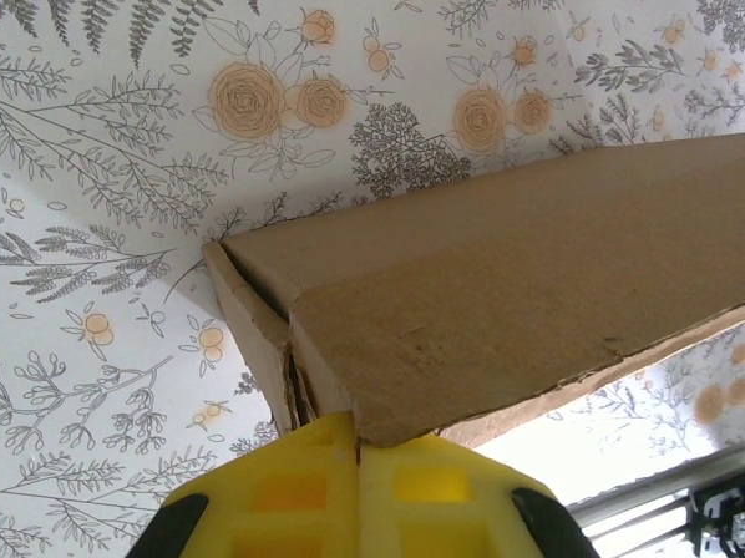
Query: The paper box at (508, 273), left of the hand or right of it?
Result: right
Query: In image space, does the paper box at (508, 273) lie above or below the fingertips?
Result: above
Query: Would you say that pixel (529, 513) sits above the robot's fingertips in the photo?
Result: no
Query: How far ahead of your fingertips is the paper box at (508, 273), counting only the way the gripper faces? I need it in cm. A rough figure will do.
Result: 4
